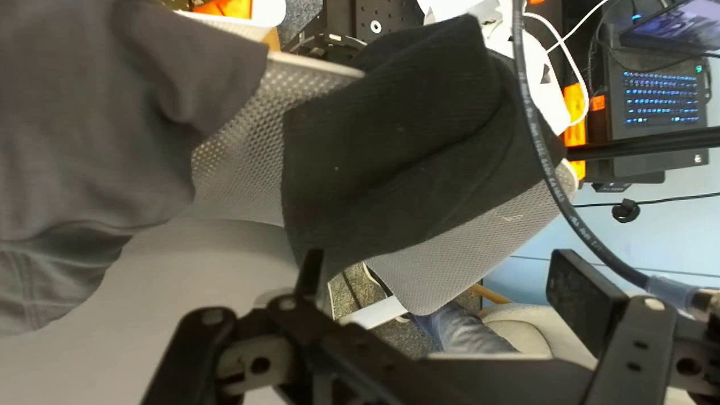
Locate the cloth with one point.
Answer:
[404, 146]

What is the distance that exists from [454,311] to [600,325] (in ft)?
3.298

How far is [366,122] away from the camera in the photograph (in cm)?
18.2

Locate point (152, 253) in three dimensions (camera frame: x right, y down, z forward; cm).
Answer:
(-25.4, 6.3, 51.1)

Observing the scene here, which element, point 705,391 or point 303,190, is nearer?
point 705,391

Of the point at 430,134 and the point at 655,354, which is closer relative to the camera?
the point at 655,354

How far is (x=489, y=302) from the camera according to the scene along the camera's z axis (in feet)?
5.085

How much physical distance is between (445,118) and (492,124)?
2.2 cm

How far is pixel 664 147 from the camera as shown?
0.615 meters

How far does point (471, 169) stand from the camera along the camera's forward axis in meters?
0.194

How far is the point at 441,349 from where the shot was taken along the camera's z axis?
3.463 ft

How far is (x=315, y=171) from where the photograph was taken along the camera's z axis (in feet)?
0.634

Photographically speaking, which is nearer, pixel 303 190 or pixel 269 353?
pixel 269 353

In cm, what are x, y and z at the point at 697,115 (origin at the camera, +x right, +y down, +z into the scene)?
(78.4, -20.1, 97.0)

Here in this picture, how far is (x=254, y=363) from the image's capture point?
112mm

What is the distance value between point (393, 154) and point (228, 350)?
118 mm

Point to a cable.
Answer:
[535, 129]

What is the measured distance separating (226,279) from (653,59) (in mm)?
965

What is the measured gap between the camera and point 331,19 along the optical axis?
631 mm
